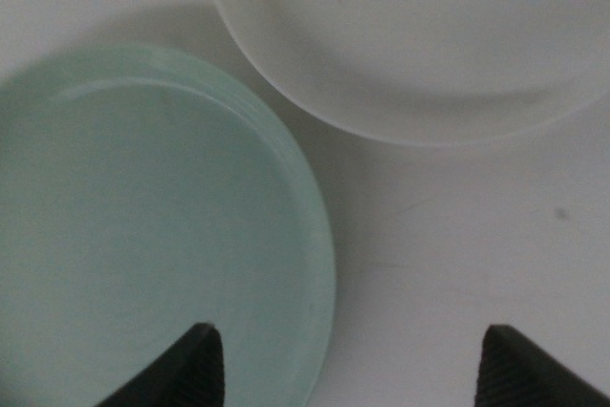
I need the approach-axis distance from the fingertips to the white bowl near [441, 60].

About 4.6 inches, forward only.

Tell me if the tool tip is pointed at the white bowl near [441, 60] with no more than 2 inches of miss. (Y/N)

N

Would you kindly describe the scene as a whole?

A pale green dish and a white dish lie close together on a light surface, and both extend beyond the frame. Two dark gripper fingers enter from the bottom edge. The lighting is dim and the image is slightly blurry.

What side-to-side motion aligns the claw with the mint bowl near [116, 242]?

3.7 inches left, roughly.

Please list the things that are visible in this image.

The image shows a pale green dish, a white dish, a pale surface beneath them, and two dark gripper fingers.

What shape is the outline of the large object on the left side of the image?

Round, partly cut off

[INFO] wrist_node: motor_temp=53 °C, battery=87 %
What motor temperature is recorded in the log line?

The recorded motor temperature is 53 °C.

